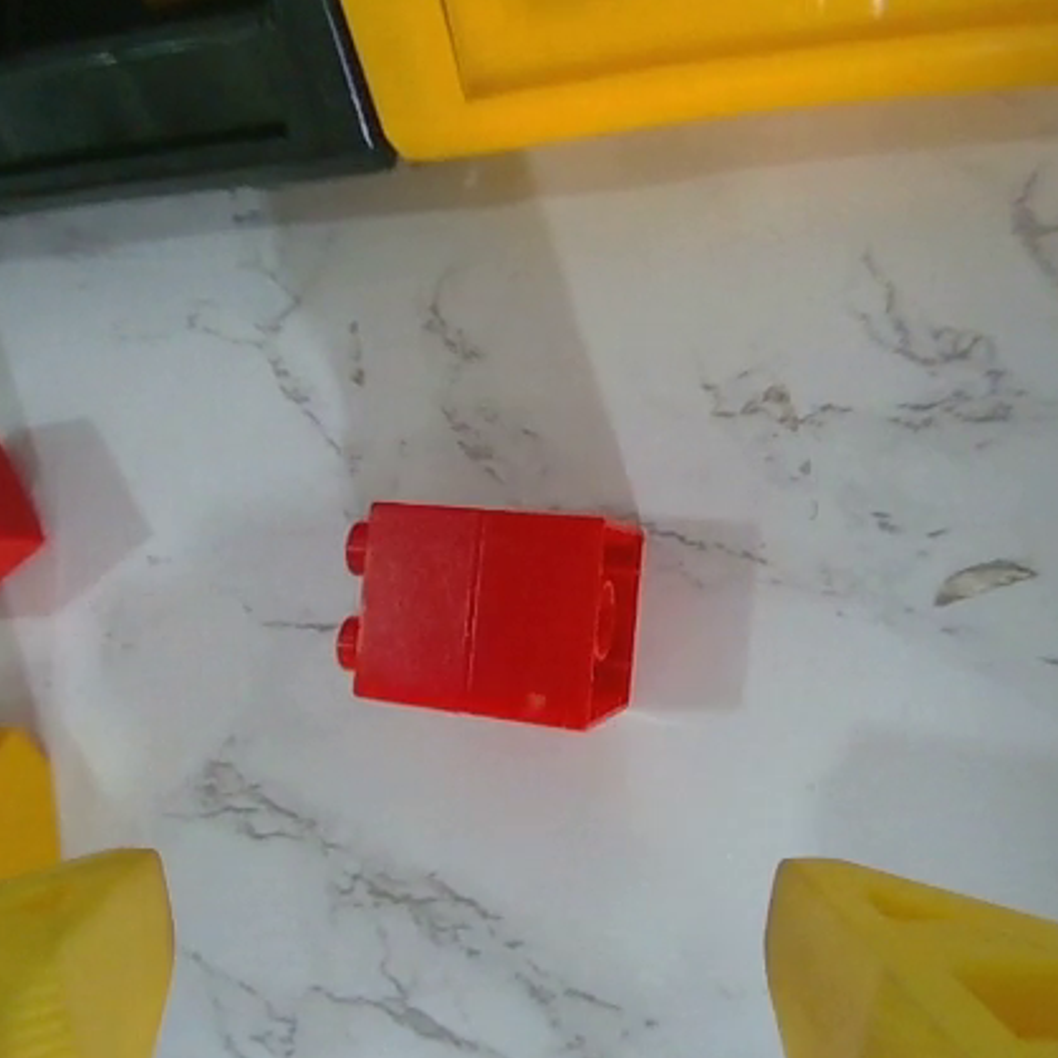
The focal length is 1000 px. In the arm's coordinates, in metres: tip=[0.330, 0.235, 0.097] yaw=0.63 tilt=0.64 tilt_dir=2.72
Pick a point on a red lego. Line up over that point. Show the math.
Red lego: at (496, 612)
Where the gripper would land: (644, 784)
Error right in the image ≈ -0.015 m
Error up in the image ≈ 0.030 m
Image right, in the arm's axes = (cos(yaw), sin(yaw)) = (cos(0.63), sin(0.63)) = (0.808, 0.589)
Image up, in the arm's axes = (-sin(yaw), cos(yaw)) = (-0.589, 0.808)
Move = error right * image right + error up * image up = -0.015 * (0.808, 0.589) + 0.030 * (-0.589, 0.808) = (-0.030, 0.015) m
New position = tip + move = (0.330, 0.235) + (-0.030, 0.015) = (0.300, 0.250) m
Length of the move = sqrt((-0.030)^2 + 0.015^2) = 0.034 m
Lined up before the move (within 0.02 m)? 0.034 >= 0.02, so no
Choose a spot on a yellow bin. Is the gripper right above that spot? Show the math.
Yellow bin: at (768, 23)
Where the gripper would land: (644, 784)
Error right in the image ≈ 0.028 m
Error up in the image ≈ 0.111 m
Image right, in the arm's axes = (cos(yaw), sin(yaw)) = (cos(0.63), sin(0.63)) = (0.808, 0.589)
Image up, in the arm's axes = (-sin(yaw), cos(yaw)) = (-0.589, 0.808)
Move = error right * image right + error up * image up = 0.028 * (0.808, 0.589) + 0.111 * (-0.589, 0.808) = (-0.043, 0.106) m
New position = tip + move = (0.330, 0.235) + (-0.043, 0.106) = (0.287, 0.341) m
Length of the move = sqrt((-0.043)^2 + 0.106^2) = 0.114 m
Lined up (within 0.02 m)? 0.114 >= 0.02, so no
